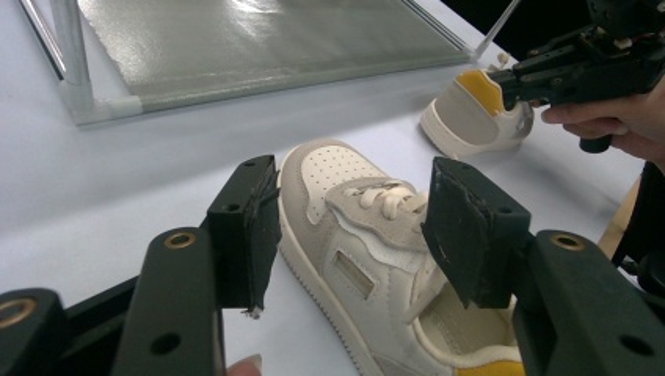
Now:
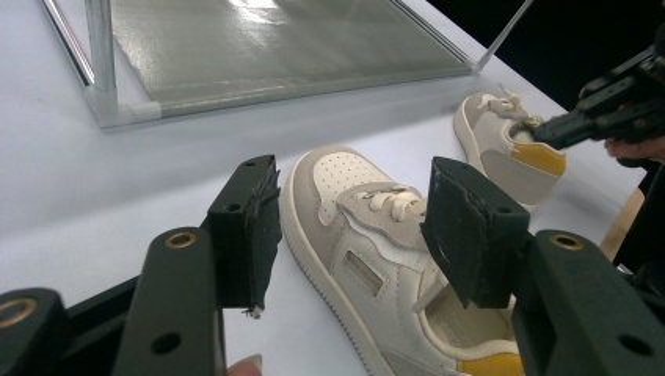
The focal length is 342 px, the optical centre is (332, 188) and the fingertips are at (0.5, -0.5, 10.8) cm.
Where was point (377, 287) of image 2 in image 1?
[368, 289]
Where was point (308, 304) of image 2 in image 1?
[298, 306]
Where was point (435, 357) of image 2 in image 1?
[429, 365]
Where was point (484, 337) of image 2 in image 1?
[481, 342]
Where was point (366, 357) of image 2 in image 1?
[358, 362]
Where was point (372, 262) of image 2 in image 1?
[362, 263]
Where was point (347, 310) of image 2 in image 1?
[338, 313]
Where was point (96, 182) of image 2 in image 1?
[72, 182]
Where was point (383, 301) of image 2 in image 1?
[374, 305]
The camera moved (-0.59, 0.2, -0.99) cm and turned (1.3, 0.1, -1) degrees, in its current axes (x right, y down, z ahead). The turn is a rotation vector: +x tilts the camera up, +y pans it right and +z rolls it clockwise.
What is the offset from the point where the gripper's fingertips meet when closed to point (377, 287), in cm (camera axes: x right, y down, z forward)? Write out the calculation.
Same point in image 1: (368, 289)
Lens distortion: small
Corrected for the turn = (368, 289) rotated by (-1.3, -0.1, 1) degrees = (366, 298)
Parallax in x = 366 - 377 = -11 px
Pixels from centre = 366 - 332 = 34 px
Depth = (focal length · move right - pixels from centre · move ahead) / parallax = (342 · (-0.59) - 34 · (-0.99)) / (-11) = (-201.78 - (-33.66)) / (-11) = -168.12 / (-11) = 15.3 cm
Right of the camera = (x - centre x) · depth / focal length = (377 - 332) · 15.3 / 342 = 2.0 cm
Down from the camera = (y - centre y) · depth / focal length = (287 - 188) · 15.3 / 342 = 4.4 cm
From the fingertips = (right, down, depth) - fingertips = (2.0, 4.4, 15.3) - (0.5, -0.5, 10.8) = (1.5, 4.9, 4.5) cm
Between the fingers? no
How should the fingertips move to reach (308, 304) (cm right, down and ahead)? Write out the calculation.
Same point in image 1: (298, 306)
Lens distortion: small
Corrected for the turn = (298, 306) rotated by (-1.3, -0.1, 1) degrees = (295, 314)
Parallax in x = 295 - 308 = -13 px
Pixels from centre = 295 - 332 = -37 px
Depth = (focal length · move right - pixels from centre · move ahead) / parallax = (342 · (-0.59) - (-37) · (-0.99)) / (-13) = (-201.78 - 36.63) / (-13) = -238.41 / (-13) = 18.3 cm
Right of the camera = (x - centre x) · depth / focal length = (308 - 332) · 18.3 / 342 = -1.3 cm
Down from the camera = (y - centre y) · depth / focal length = (304 - 188) · 18.3 / 342 = 6.2 cm
From the fingertips = (right, down, depth) - fingertips = (-1.3, 6.2, 18.3) - (0.5, -0.5, 10.8) = (-1.8, 6.7, 7.5) cm
Between the fingers? no
